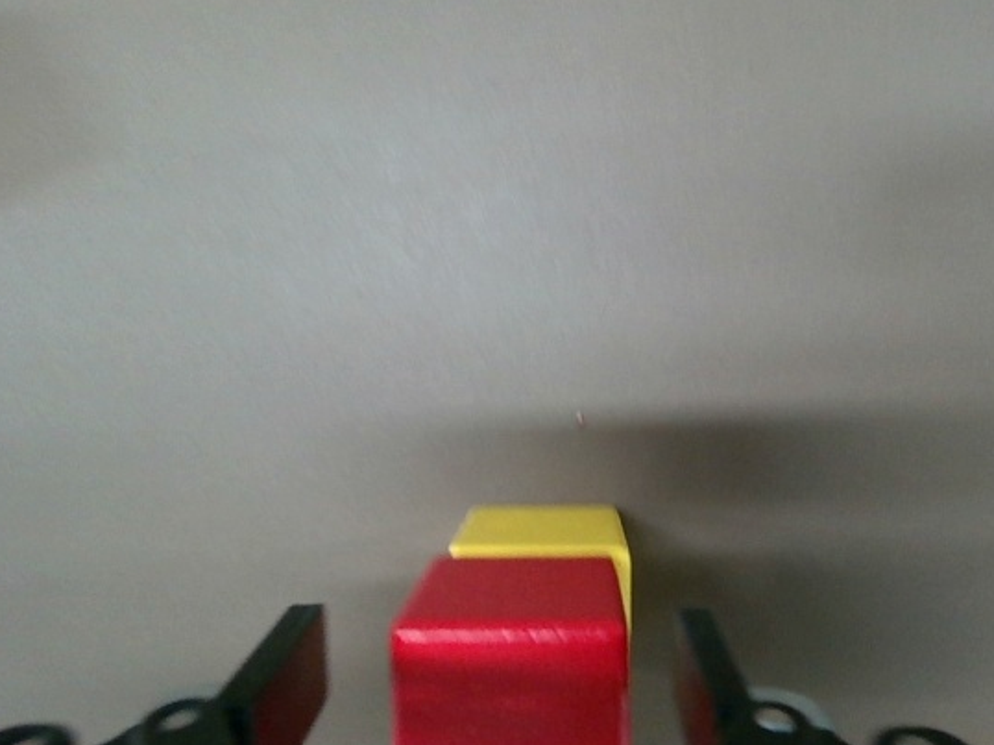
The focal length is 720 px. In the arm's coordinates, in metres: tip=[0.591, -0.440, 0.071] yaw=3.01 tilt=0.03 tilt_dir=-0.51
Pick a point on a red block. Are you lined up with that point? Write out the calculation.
Red block: at (509, 646)
Spot straight below the gripper: (500, 633)
Gap right in the image ≈ 0.004 m
Gap up in the image ≈ 0.003 m
Image right, in the arm's axes = (cos(yaw), sin(yaw)) = (cos(3.01), sin(3.01)) = (-0.991, 0.131)
Image up, in the arm's axes = (-sin(yaw), cos(yaw)) = (-0.131, -0.991)
Move = gap right * image right + gap up * image up = 0.004 * (-0.991, 0.131) + 0.003 * (-0.131, -0.991) = (-0.004, -0.002) m
Target = tip + move = (0.591, -0.440) + (-0.004, -0.002) = (0.587, -0.442) m
Distance to move = sqrt((-0.004)^2 + (-0.002)^2) = 0.004 m
Lined up (within 0.02 m)? 0.004 < 0.02, so yes
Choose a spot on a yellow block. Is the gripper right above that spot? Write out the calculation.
Yellow block: at (496, 531)
Spot straight below the gripper: (500, 633)
Gap right in the image ≈ -0.006 m
Gap up in the image ≈ 0.007 m
Image right, in the arm's axes = (cos(yaw), sin(yaw)) = (cos(3.01), sin(3.01)) = (-0.991, 0.131)
Image up, in the arm's axes = (-sin(yaw), cos(yaw)) = (-0.131, -0.991)
Move = gap right * image right + gap up * image up = -0.006 * (-0.991, 0.131) + 0.007 * (-0.131, -0.991) = (0.005, -0.008) m
Target = tip + move = (0.591, -0.440) + (0.005, -0.008) = (0.596, -0.448) m
Distance to move = sqrt(0.005^2 + (-0.008)^2) = 0.009 m
Lined up (within 0.02 m)? 0.009 < 0.02, so yes
